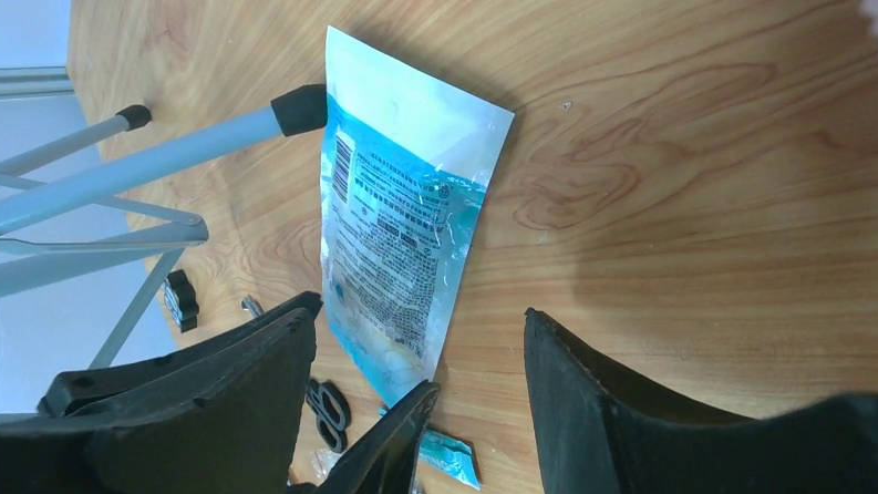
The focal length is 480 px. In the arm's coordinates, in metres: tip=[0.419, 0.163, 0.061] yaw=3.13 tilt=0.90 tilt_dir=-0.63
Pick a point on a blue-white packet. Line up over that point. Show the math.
Blue-white packet: pixel (415, 133)
Going straight down, the gripper lands at: (505, 277)
Error right in the picture ≈ -0.035 m
Error up in the picture ≈ 0.051 m
Picture right, in the arm's axes = (cos(yaw), sin(yaw)) = (cos(3.13), sin(3.13)) = (-1.000, 0.012)
Picture up, in the arm's axes = (-sin(yaw), cos(yaw)) = (-0.012, -1.000)
Move = error right × picture right + error up × picture up = -0.035 × (-1.000, 0.012) + 0.051 × (-0.012, -1.000) = (0.034, -0.051) m
Target = tip + move = (0.419, 0.163) + (0.034, -0.051) = (0.453, 0.112) m
Length of the move = √(0.034² + (-0.051)²) = 0.061 m
Already lined up (within 0.02 m)? 0.061 ≥ 0.02, so no
